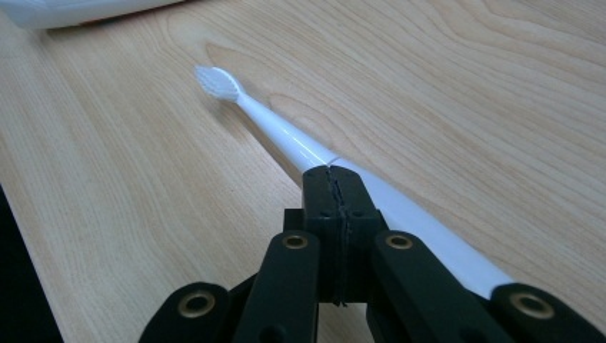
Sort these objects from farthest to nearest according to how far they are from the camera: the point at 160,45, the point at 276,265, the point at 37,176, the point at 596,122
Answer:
the point at 160,45 → the point at 37,176 → the point at 596,122 → the point at 276,265

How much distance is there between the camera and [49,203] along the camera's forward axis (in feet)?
0.48

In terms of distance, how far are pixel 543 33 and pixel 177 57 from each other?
19.5 cm

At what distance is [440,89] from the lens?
148 mm

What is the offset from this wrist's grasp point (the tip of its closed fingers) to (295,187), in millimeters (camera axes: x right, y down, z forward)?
(-12, 1, 22)

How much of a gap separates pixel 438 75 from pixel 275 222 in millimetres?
106

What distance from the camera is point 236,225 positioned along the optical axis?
0.432ft

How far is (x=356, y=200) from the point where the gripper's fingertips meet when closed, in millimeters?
29

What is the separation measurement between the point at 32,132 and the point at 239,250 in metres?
0.14

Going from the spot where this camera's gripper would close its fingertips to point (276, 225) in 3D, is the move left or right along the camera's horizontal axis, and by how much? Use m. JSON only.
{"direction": "left", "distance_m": 0.020}

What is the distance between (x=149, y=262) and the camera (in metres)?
0.13

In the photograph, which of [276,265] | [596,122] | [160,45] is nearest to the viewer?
[276,265]

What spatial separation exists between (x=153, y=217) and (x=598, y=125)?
0.643 feet

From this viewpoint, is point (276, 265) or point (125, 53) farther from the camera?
point (125, 53)

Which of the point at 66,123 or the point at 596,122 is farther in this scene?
the point at 66,123

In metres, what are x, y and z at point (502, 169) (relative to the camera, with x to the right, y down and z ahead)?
(0.083, -0.001, 0.128)

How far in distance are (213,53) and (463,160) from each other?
0.467 feet

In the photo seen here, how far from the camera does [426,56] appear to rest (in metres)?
0.16

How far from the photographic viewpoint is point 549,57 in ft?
0.49

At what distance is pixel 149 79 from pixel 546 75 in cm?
20.3

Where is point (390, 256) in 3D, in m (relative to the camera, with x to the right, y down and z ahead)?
(0.019, 0.018, 0.066)

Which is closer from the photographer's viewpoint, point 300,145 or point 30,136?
point 300,145

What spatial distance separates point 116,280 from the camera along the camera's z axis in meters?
0.13

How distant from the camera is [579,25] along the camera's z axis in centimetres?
15.5

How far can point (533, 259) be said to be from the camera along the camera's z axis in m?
0.11

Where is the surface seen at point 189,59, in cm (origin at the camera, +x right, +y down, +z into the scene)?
(-6.5, -6.4, 17.8)

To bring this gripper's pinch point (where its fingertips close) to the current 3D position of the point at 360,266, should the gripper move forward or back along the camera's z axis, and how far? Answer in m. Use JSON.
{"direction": "back", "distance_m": 0.035}
